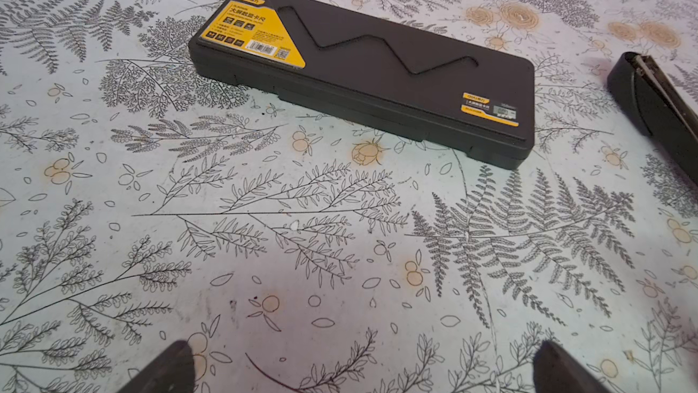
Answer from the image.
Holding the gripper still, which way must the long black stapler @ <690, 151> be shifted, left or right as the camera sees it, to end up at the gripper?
left
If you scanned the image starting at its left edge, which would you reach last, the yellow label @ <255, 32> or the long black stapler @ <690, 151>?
the long black stapler
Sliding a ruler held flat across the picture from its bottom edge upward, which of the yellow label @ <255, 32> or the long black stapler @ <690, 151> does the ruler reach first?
the long black stapler
